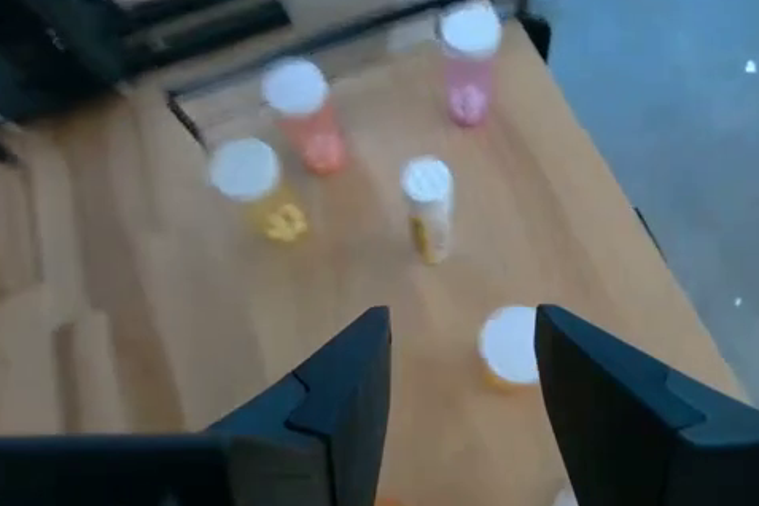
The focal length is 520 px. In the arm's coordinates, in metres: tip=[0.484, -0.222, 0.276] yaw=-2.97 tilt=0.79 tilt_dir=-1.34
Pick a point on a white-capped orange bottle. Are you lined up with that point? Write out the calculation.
White-capped orange bottle: at (508, 346)
Spot straight below the gripper: (463, 402)
Offset right in the picture ≈ 0.014 m
Offset up in the picture ≈ 0.011 m
Picture right, in the arm's axes = (cos(yaw), sin(yaw)) = (cos(-2.97), sin(-2.97)) = (-0.985, -0.171)
Picture up, in the arm's axes = (-sin(yaw), cos(yaw)) = (0.171, -0.985)
Move = offset right · picture right + offset up · picture up = 0.014 · (-0.985, -0.171) + 0.011 · (0.171, -0.985) = (-0.012, -0.013) m
Target = tip + move = (0.484, -0.222) + (-0.012, -0.013) = (0.472, -0.235) m
Distance to move = √((-0.012)² + (-0.013)²) = 0.018 m
Lined up (within 0.02 m)? 0.018 < 0.02, so yes
